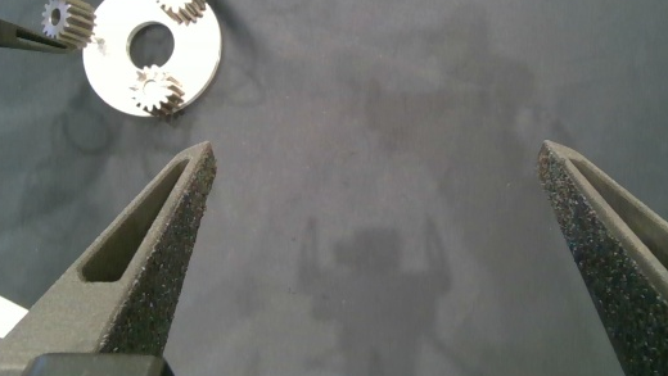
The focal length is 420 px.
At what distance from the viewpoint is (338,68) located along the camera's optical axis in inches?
15.28

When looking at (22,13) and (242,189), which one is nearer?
(242,189)

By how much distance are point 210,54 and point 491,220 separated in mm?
301

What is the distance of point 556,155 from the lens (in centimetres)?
11.3

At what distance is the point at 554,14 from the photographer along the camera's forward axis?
0.37 m

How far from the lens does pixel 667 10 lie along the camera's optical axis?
364 mm

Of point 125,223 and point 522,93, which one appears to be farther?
point 522,93

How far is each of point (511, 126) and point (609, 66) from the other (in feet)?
0.34

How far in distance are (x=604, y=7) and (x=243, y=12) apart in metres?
0.34

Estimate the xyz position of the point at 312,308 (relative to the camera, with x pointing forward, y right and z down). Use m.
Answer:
(0.377, -0.019, 0.108)

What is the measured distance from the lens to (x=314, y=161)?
38.5 cm

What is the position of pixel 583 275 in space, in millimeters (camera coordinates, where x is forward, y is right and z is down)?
(101, 61, 21)

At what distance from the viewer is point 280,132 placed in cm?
38.9

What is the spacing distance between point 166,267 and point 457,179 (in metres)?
0.32

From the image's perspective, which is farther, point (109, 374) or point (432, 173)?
point (432, 173)

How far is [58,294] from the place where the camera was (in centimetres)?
7.5

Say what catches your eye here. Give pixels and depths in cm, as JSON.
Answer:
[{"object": "disc", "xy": [152, 48], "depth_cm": 40.4}]

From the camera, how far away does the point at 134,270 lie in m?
0.08
